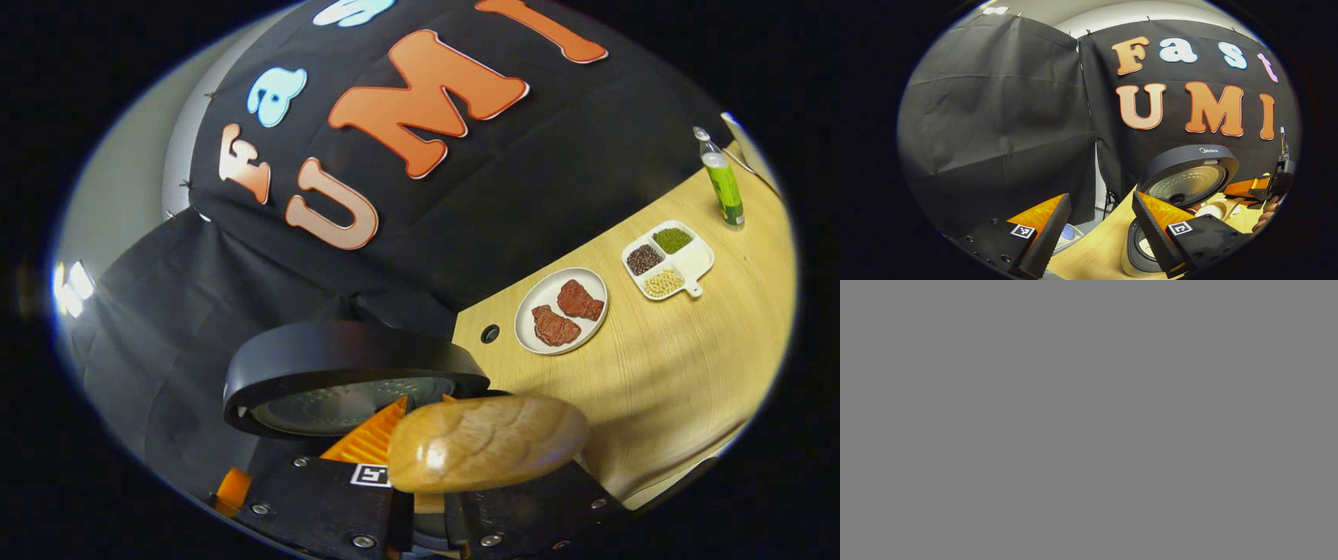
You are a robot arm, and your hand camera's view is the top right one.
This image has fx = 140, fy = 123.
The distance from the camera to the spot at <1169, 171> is 18.7 centimetres.
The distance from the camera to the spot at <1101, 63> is 93.9 centimetres.
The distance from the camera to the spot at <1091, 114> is 106.5 centimetres.
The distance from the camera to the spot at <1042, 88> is 67.6 centimetres.
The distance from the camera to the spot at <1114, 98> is 95.2 centimetres.
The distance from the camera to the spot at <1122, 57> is 78.2 centimetres.
